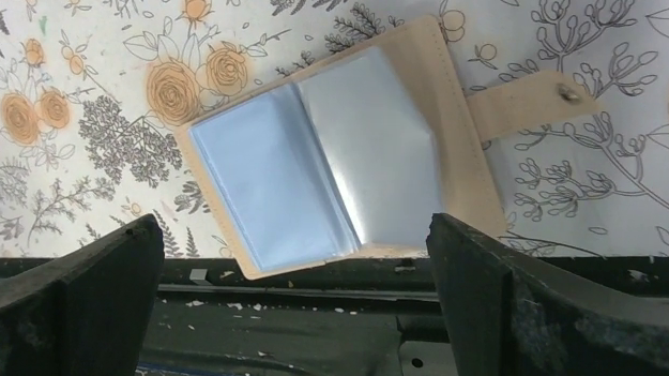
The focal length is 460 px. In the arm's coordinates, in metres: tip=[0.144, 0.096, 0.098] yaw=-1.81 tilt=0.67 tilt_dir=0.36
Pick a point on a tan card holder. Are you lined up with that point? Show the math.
Tan card holder: at (541, 99)
Spot straight below the gripper: (371, 151)
Offset right in the picture ~ 0.070 m
Offset up in the picture ~ 0.028 m
Picture right, in the arm's axes = (cos(yaw), sin(yaw)) = (cos(-1.81), sin(-1.81)) = (-0.237, -0.972)
Picture up, in the arm's axes = (-sin(yaw), cos(yaw)) = (0.972, -0.237)
Move = offset right * picture right + offset up * picture up = 0.070 * (-0.237, -0.972) + 0.028 * (0.972, -0.237) = (0.011, -0.075) m
Target = tip + move = (0.144, 0.096) + (0.011, -0.075) = (0.155, 0.021) m
Distance to move = sqrt(0.011**2 + (-0.075)**2) = 0.076 m
Lined up (within 0.02 m)? 0.076 >= 0.02, so no
